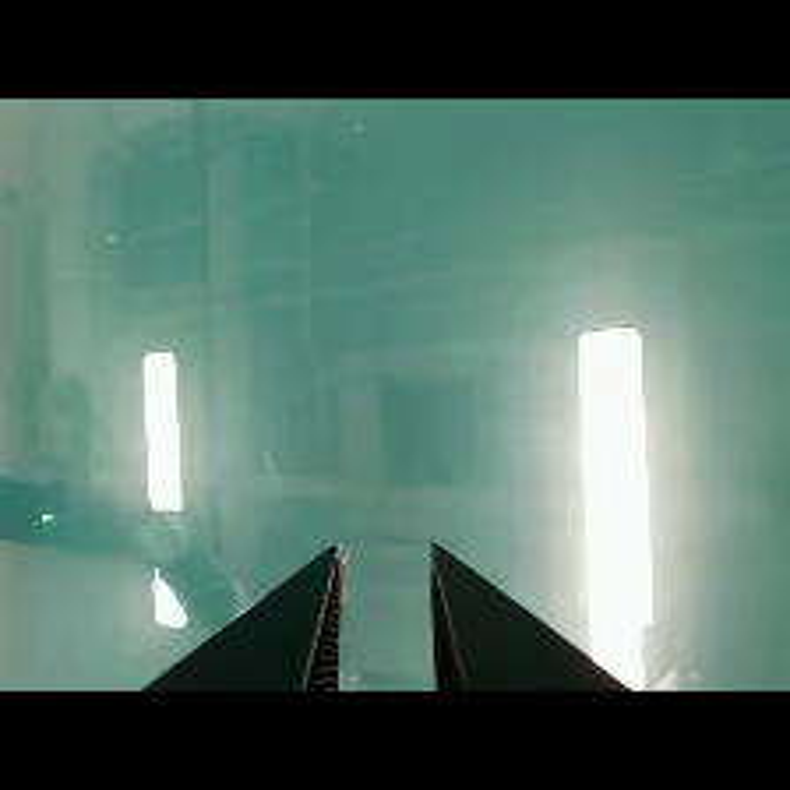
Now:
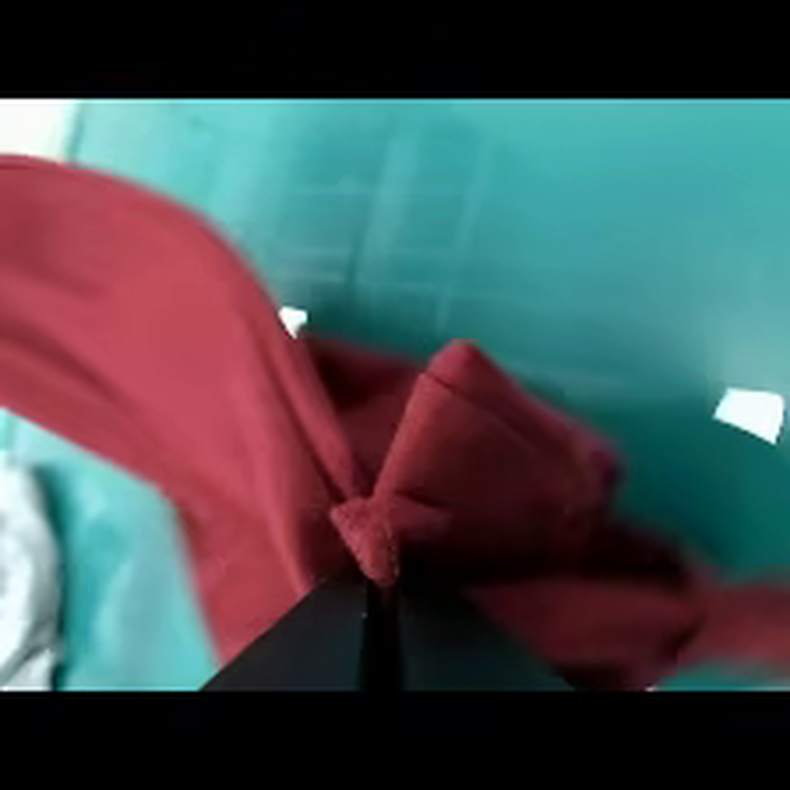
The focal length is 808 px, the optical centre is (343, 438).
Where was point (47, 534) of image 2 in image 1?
out of view
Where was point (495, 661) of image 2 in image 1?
on the gripper
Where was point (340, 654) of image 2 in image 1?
on the gripper
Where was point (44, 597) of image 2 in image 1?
out of view
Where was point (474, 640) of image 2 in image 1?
on the gripper
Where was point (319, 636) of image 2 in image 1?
on the gripper
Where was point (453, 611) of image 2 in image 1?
on the gripper
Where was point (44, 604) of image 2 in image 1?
out of view
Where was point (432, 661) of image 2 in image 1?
on the gripper
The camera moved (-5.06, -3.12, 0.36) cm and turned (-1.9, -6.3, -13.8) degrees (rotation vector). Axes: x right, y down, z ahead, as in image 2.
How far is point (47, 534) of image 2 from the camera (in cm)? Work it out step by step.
In image 1: out of view, so can't triangulate
Depth by eye ~ 62.6 cm
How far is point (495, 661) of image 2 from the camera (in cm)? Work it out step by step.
In image 1: it moves with the camera, so can't triangulate
Depth by eye ~ 13.3 cm
